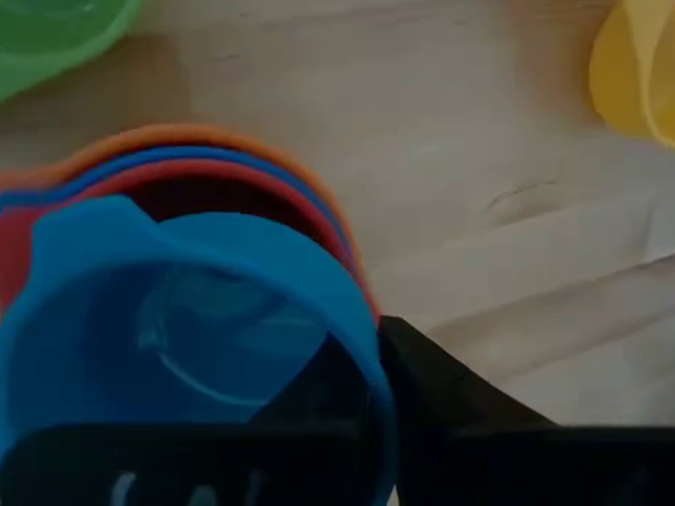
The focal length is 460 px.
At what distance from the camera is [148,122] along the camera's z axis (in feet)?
0.458

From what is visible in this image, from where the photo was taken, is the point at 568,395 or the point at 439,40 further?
the point at 568,395

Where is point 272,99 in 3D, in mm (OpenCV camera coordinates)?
(-22, -50, 149)

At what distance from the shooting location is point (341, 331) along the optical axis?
78 mm

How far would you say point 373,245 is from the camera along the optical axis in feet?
0.603

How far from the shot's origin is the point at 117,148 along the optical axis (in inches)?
5.36

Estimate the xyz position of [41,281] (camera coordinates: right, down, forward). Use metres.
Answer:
(-0.050, 0.005, 0.076)

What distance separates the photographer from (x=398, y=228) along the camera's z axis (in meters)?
0.185

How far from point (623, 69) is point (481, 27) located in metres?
0.053

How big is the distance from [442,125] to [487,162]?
1.09 inches

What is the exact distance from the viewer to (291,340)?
4.69 inches

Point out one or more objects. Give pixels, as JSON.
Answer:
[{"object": "blue cup", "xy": [266, 163]}, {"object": "red cup", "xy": [260, 197]}]

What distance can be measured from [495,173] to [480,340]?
0.085 m

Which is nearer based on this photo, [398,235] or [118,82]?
[118,82]

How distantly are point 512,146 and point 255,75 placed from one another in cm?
10.8

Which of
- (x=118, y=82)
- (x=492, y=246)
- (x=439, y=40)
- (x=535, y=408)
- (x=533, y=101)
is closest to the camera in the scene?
(x=118, y=82)

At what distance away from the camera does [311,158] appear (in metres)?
0.162

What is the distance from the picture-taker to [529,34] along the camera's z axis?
0.563 feet
